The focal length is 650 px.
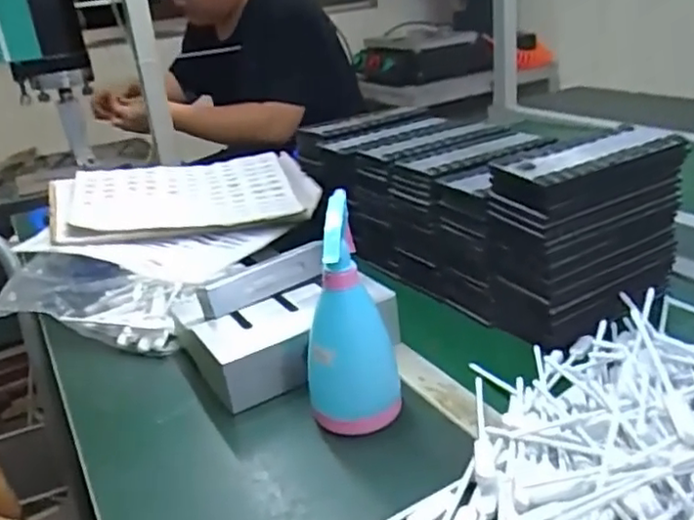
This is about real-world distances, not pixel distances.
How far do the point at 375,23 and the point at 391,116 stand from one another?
70.24 inches

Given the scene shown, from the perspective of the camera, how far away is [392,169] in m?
0.79

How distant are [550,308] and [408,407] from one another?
0.18m

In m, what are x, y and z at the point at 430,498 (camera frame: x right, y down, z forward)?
(0.063, 0.179, 0.490)

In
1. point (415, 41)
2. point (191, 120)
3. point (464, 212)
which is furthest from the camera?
point (415, 41)

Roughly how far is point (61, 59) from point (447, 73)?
1249 millimetres

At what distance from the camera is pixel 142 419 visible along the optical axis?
660mm

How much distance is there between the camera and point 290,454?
57.9cm

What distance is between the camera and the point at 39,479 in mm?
1009

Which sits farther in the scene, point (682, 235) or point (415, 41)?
point (415, 41)

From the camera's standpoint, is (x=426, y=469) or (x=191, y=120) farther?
(x=191, y=120)

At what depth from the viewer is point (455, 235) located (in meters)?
0.73

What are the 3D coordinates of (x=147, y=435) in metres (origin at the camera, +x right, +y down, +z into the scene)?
(-0.200, 0.176, 0.654)

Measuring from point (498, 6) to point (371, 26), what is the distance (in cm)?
101.0

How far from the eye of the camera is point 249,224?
89.8 centimetres

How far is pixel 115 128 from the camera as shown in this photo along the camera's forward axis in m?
1.50

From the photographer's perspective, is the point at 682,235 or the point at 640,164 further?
the point at 682,235

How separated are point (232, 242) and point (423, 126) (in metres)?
0.31

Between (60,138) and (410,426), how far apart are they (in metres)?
1.21

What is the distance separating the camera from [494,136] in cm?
83.9

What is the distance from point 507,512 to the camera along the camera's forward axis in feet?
1.52

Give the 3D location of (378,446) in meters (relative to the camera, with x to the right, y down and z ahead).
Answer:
(0.028, 0.161, 0.566)

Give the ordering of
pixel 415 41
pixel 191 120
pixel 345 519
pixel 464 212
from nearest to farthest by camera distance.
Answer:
pixel 345 519 < pixel 464 212 < pixel 191 120 < pixel 415 41
